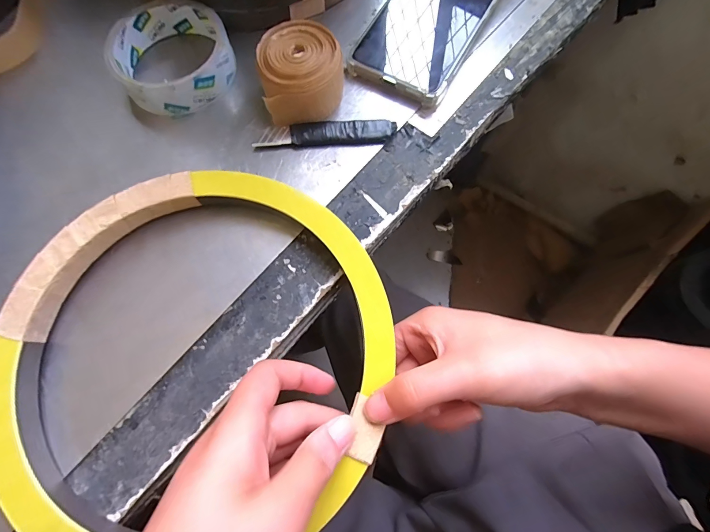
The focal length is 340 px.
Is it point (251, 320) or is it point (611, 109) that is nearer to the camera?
point (251, 320)

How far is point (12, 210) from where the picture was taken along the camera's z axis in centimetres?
24.4

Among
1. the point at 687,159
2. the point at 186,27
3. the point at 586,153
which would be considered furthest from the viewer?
the point at 586,153

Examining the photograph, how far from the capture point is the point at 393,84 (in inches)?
10.14

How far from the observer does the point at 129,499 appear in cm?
18.9

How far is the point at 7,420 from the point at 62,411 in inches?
0.97

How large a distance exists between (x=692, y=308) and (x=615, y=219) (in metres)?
0.408

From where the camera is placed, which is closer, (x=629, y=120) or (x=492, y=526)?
(x=492, y=526)

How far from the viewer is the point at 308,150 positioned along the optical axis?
0.251 metres

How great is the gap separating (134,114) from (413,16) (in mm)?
836

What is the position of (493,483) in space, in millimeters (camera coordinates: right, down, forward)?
(127, 199, 313)

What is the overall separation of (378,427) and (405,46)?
39.36 inches

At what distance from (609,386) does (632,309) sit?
53.2cm

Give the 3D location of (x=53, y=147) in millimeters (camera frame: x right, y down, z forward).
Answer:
(-221, -87, 252)

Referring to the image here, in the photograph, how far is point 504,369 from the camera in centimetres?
17.4

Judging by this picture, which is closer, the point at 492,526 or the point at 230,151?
the point at 230,151

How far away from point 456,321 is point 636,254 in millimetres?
722

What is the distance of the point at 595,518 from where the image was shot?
0.276 m

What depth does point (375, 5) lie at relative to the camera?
0.294 meters

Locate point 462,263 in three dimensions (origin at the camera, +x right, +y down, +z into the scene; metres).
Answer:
(0.315, -0.007, 1.008)

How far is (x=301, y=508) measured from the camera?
0.140 metres

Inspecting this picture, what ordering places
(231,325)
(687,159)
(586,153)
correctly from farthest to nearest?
1. (586,153)
2. (687,159)
3. (231,325)

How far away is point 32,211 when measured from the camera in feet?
0.806
